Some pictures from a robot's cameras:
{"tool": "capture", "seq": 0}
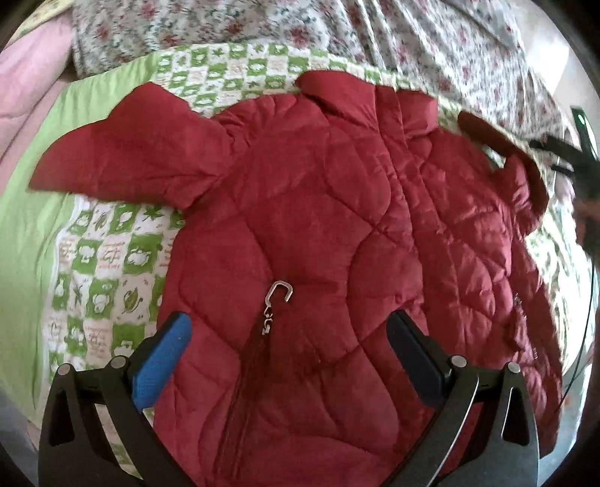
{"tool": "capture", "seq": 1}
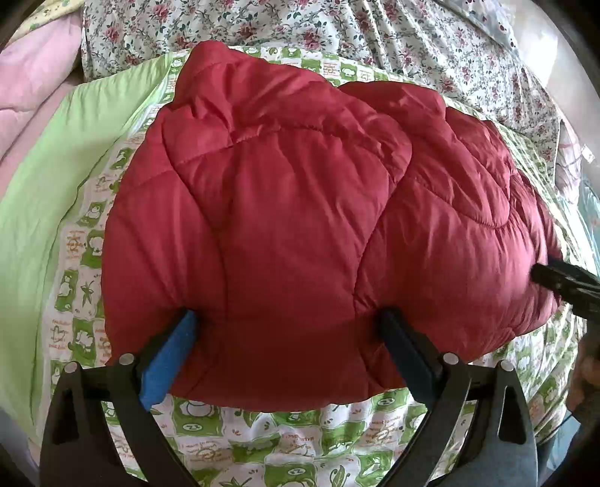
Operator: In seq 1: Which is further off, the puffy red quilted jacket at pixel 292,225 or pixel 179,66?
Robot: Pixel 179,66.
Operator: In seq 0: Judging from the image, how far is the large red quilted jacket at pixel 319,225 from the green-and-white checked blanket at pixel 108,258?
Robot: 22.3 centimetres.
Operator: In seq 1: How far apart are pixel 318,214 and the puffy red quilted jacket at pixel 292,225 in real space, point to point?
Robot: 1.3 centimetres.
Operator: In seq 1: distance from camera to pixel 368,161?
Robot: 12.2 centimetres.
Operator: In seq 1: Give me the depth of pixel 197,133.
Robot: 12.9 centimetres.
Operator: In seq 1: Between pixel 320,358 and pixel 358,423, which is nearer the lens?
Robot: Pixel 320,358.
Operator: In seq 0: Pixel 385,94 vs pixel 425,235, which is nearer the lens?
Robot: Pixel 425,235.
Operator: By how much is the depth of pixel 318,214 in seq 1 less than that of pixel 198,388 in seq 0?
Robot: 2.2 centimetres.
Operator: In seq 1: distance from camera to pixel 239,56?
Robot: 16.7 centimetres.
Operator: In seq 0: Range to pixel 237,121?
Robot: 25.0 centimetres.
